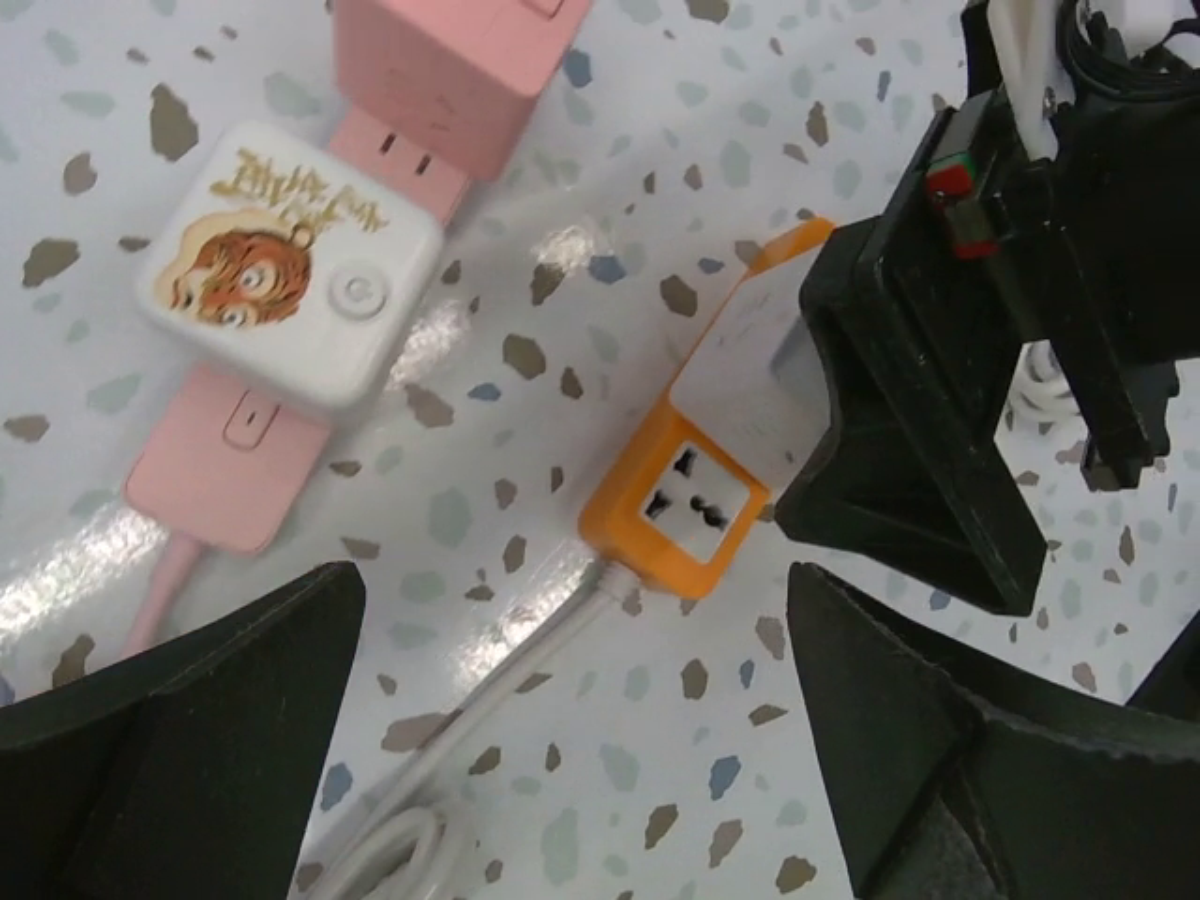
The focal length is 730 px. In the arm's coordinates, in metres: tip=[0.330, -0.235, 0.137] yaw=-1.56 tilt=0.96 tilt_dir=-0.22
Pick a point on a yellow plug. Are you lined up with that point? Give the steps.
Yellow plug: pixel (672, 510)
Spot straight below the gripper: (476, 548)
Error right in the image ~ 0.065 m
Error up in the image ~ 0.013 m
Image right, in the arm's axes = (cos(yaw), sin(yaw)) = (cos(-1.56), sin(-1.56)) = (0.011, -1.000)
Image up, in the arm's axes = (-sin(yaw), cos(yaw)) = (1.000, 0.011)
Move = error right * image right + error up * image up = 0.065 * (0.011, -1.000) + 0.013 * (1.000, 0.011) = (0.014, -0.065) m
New position = tip + move = (0.330, -0.235) + (0.014, -0.065) = (0.344, -0.300) m
Distance to move = sqrt(0.014**2 + (-0.065)**2) = 0.066 m
Lined up (within 0.02 m)? 0.066 >= 0.02, so no
